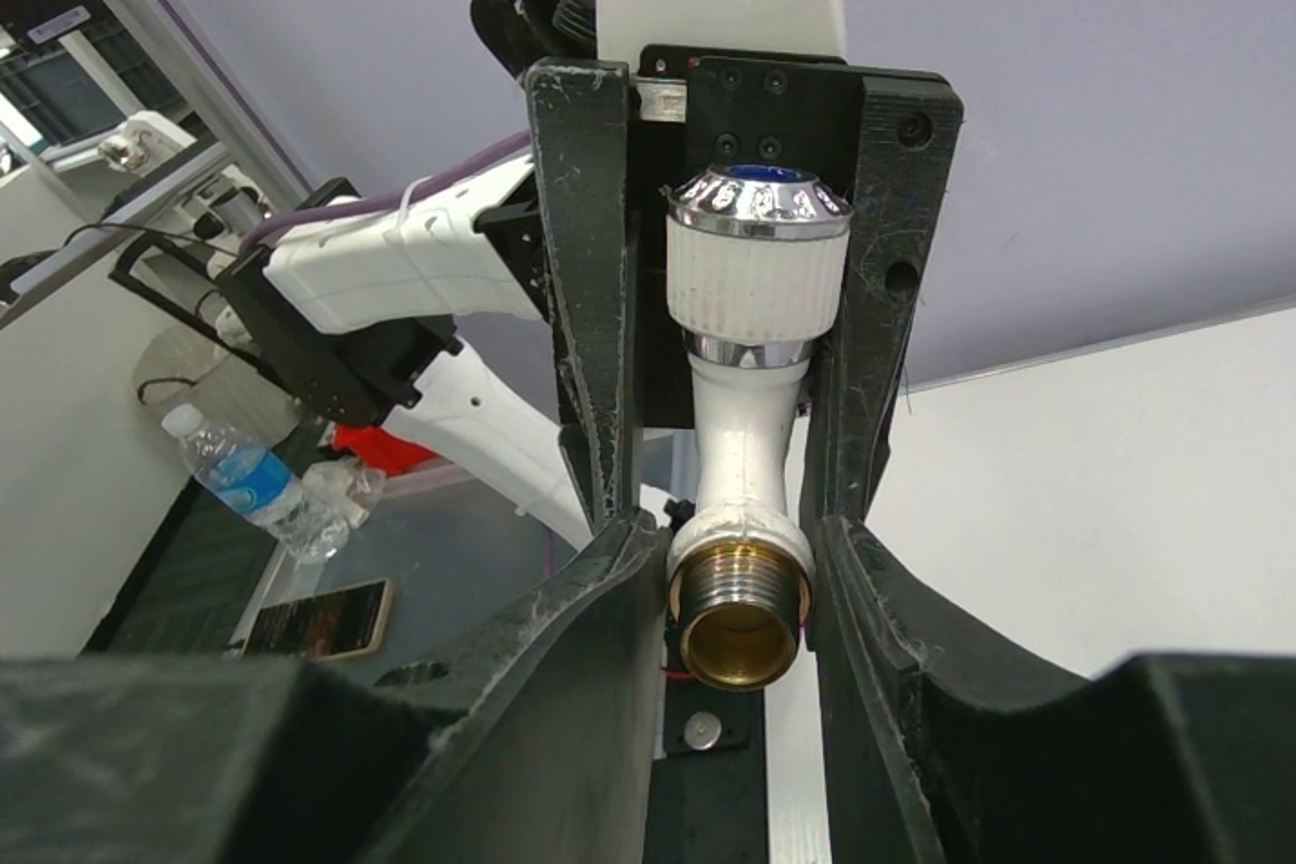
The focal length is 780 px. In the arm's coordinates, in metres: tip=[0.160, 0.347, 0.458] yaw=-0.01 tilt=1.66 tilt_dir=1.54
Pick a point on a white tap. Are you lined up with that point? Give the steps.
White tap: at (745, 421)
Spot straight below the gripper: (742, 521)
Error right in the image ≈ 0.003 m
Error up in the image ≈ 0.019 m
Image right, in the arm's axes = (cos(yaw), sin(yaw)) = (cos(-0.01), sin(-0.01)) = (1.000, -0.010)
Image up, in the arm's axes = (-sin(yaw), cos(yaw)) = (0.010, 1.000)
Move = error right · image right + error up · image up = 0.003 · (1.000, -0.010) + 0.019 · (0.010, 1.000) = (0.003, 0.019) m
Target = tip + move = (0.160, 0.347) + (0.003, 0.019) = (0.163, 0.366) m
Distance to move = √(0.003² + 0.019²) = 0.019 m
Lined up (within 0.02 m)? 0.019 < 0.02, so yes
